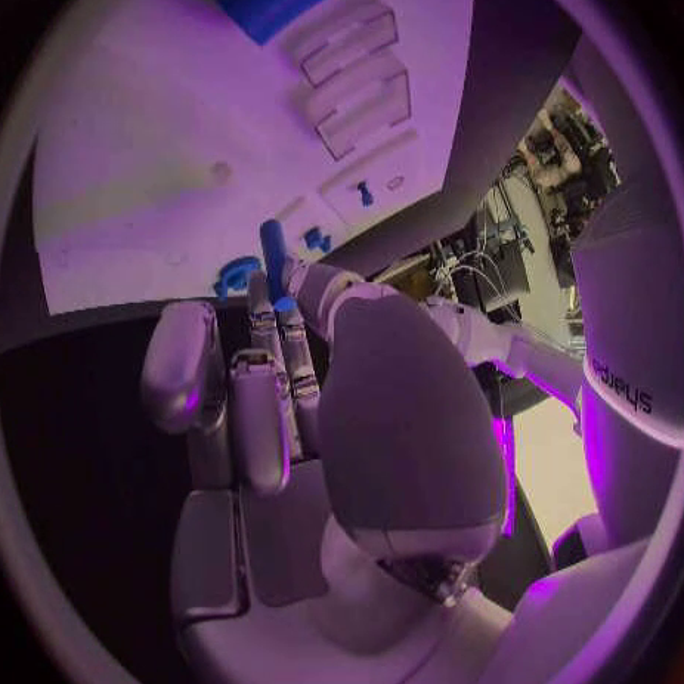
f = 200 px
Q1. Camera-to-pixel (217, 240) range?
A1. 6.7 inches

Q2. Say the depth of pixel (217, 180).
A2. 4.3 inches

Q3. Is pixel (374, 152) in excess of 13 inches from the lens? Answer yes or no.
A3. no

Q4. What is the distance between the camera and pixel (505, 225)?
A4. 38.3 inches

Q5. Need the farther of pixel (347, 132) and pixel (361, 166) from the camera.
A5. pixel (361, 166)

Q6. Determine whether pixel (371, 259) is located at a distance greater than 43 inches from the camera. Answer yes or no.
A6. no

